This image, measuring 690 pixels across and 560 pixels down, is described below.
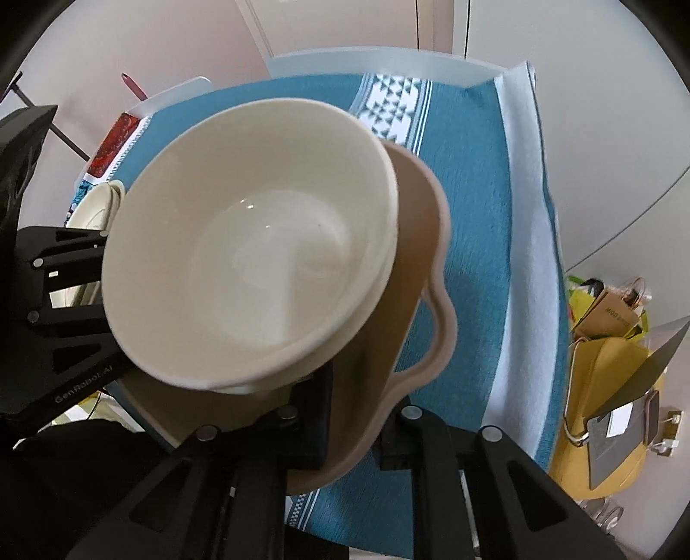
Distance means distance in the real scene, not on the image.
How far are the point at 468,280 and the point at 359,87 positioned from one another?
203 millimetres

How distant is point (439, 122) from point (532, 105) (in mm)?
78

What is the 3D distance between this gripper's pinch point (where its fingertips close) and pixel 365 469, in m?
0.057

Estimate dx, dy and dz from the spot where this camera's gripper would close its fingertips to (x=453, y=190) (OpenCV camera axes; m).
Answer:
(0.067, -0.099, 0.016)

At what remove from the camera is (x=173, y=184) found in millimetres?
100

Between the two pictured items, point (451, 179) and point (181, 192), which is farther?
point (451, 179)

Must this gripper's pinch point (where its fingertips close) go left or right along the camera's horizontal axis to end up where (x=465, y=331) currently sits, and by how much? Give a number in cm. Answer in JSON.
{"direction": "right", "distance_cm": 6.1}

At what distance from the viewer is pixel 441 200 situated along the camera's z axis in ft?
0.255

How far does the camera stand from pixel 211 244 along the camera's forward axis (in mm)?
122

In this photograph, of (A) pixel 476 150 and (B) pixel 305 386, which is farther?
(A) pixel 476 150

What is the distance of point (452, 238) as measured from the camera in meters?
0.137

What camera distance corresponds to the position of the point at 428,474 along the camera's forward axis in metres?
0.050

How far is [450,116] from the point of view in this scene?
0.537ft

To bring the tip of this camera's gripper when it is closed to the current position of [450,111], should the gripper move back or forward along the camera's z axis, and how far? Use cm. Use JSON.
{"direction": "forward", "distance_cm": 3.6}

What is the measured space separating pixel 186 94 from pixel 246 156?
324mm

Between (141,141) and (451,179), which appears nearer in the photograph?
(451,179)

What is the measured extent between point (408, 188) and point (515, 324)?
84mm

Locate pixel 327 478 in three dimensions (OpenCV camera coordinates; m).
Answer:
(-0.005, 0.056, 0.065)

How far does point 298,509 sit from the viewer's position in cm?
10.6

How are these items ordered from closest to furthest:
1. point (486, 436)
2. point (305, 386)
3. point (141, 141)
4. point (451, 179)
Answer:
point (486, 436)
point (305, 386)
point (451, 179)
point (141, 141)

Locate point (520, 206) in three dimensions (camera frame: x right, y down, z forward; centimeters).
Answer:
(9.8, -4.7, 11.7)

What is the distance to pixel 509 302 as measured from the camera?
11.9 centimetres

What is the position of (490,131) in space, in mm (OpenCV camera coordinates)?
(113, -123, 150)

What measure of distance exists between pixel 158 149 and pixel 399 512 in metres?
0.413

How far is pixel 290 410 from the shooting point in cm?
7.5

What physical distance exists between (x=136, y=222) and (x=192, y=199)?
0.106 feet

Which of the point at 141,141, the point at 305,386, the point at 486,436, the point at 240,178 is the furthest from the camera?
the point at 141,141
